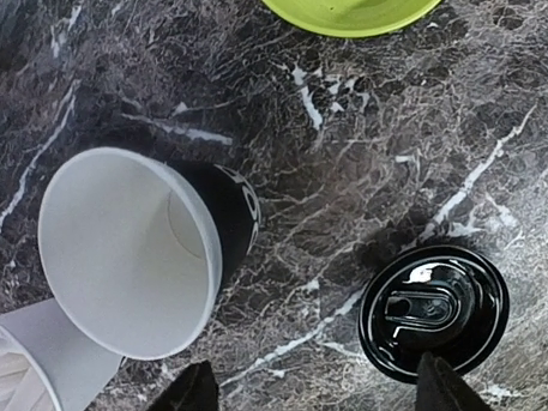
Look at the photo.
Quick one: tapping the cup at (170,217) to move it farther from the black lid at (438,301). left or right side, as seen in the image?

right

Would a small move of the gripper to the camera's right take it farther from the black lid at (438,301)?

no

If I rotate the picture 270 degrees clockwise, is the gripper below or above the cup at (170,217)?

above

